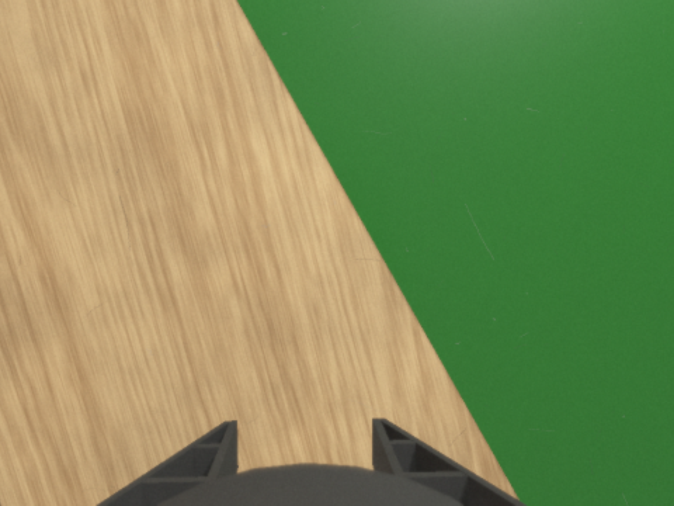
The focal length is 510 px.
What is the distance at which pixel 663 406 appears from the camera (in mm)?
261

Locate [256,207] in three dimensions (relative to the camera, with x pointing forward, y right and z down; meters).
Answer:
(0.238, -0.038, -0.021)

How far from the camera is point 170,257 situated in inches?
9.34

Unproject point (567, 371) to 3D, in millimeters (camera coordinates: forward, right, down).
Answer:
(256, 113, 58)

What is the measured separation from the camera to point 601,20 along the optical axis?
24.3 cm

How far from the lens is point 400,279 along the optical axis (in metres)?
0.246

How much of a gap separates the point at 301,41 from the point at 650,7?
163 millimetres

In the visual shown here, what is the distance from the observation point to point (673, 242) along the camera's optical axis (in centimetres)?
25.4

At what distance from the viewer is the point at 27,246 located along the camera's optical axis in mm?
232

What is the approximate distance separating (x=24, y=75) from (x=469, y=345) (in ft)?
0.795

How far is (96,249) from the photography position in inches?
9.23

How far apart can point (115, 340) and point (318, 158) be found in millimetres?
129

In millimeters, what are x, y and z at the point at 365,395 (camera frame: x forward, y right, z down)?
(250, 14, 70)

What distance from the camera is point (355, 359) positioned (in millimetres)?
248

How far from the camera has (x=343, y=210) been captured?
0.242 metres

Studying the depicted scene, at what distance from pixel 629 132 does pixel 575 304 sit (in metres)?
0.085

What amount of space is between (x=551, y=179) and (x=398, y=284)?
0.289 ft
